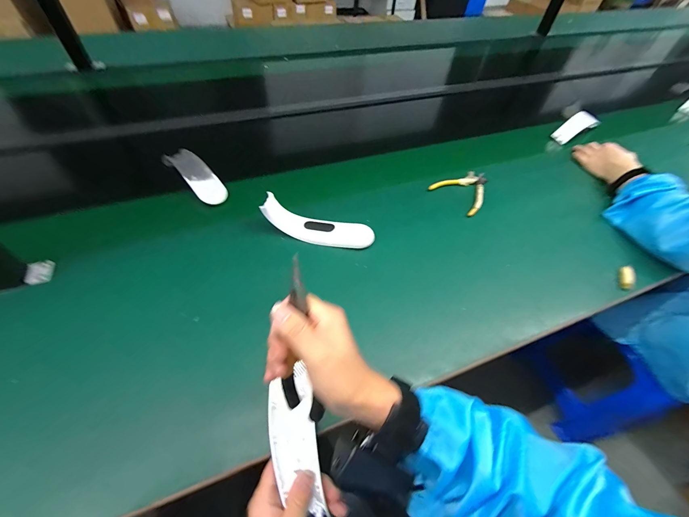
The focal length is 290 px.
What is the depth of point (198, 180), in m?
0.601
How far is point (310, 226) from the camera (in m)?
0.506
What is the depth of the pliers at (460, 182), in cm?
64.1
